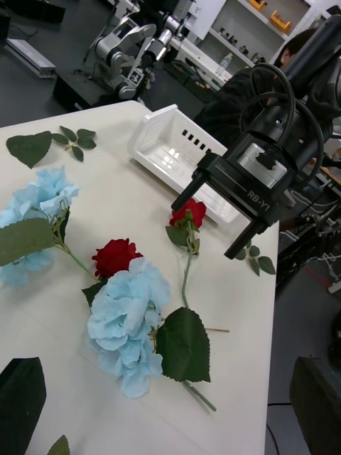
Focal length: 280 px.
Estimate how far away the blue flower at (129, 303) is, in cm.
38.1
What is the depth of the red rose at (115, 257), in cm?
44.8
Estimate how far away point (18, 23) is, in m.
2.79
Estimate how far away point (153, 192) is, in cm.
72.1
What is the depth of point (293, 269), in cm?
110.4
